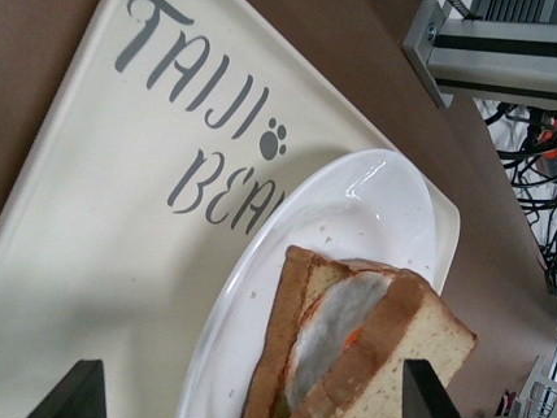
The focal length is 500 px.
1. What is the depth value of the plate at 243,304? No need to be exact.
I'd say 257 mm.
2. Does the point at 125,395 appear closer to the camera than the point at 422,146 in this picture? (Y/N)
Y
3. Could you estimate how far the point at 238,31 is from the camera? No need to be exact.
Close to 206 mm.
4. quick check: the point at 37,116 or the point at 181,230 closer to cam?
The point at 37,116 sits closer.
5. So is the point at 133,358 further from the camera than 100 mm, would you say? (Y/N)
Y
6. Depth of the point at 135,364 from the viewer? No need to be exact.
The camera is 212 mm from the point at 135,364.
